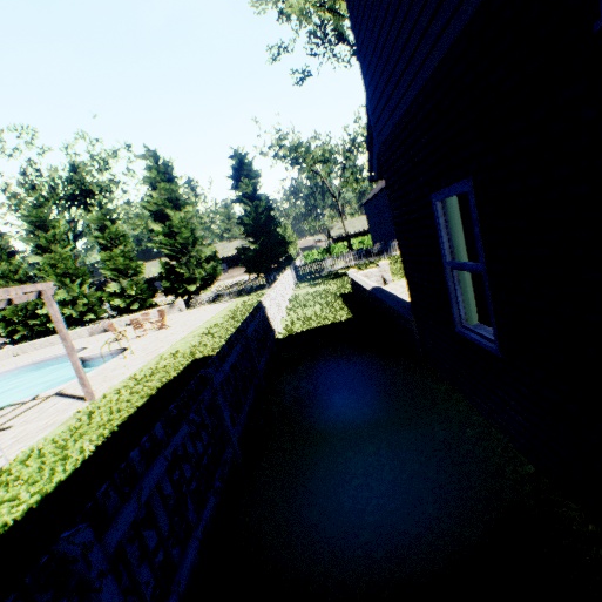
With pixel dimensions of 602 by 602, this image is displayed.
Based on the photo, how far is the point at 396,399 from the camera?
516 cm

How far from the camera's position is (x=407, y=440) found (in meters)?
4.00

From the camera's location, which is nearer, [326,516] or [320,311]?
[326,516]

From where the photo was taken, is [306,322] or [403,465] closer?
[403,465]

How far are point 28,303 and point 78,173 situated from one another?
50.9 feet

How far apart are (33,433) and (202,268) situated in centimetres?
2643

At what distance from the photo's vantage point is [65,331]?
9.78 meters

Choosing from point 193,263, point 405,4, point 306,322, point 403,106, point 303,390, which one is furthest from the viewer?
point 193,263

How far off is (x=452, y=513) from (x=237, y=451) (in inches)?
108

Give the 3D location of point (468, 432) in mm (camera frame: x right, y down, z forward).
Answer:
(1808, 1426, 3850)

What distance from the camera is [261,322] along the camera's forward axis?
9515 mm

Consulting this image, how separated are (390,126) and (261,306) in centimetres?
571

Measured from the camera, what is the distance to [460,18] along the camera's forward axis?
2765mm

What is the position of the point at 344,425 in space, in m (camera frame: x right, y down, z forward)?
(0.58, 1.66, 4.80)

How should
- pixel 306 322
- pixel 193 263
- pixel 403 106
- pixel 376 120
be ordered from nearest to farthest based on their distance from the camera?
pixel 403 106 < pixel 376 120 < pixel 306 322 < pixel 193 263

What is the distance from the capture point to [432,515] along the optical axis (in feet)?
9.19

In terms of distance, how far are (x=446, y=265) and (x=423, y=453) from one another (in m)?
2.07

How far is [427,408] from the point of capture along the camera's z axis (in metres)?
4.66

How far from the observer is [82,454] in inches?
236

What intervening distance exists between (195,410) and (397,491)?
216 centimetres

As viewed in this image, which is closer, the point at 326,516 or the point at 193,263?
the point at 326,516

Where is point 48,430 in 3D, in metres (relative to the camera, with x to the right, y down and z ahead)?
(-5.58, 2.91, 8.41)

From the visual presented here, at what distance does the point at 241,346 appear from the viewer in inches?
259
